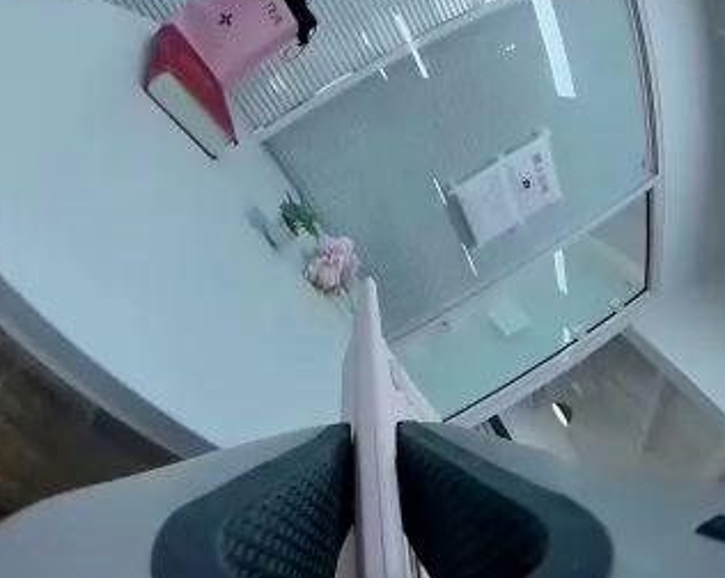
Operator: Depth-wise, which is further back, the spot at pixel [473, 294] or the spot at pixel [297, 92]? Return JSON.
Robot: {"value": "spot at pixel [473, 294]"}
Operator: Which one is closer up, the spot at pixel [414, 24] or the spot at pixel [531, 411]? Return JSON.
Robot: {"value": "spot at pixel [414, 24]"}
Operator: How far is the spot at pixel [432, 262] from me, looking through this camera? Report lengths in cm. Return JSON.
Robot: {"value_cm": 151}
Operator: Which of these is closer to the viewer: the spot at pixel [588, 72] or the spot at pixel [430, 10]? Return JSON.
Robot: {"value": "spot at pixel [430, 10]"}
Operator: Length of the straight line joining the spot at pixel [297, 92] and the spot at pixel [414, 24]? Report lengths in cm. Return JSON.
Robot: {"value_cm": 45}
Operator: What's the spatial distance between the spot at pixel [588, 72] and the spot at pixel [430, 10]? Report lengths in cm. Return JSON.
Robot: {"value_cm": 77}
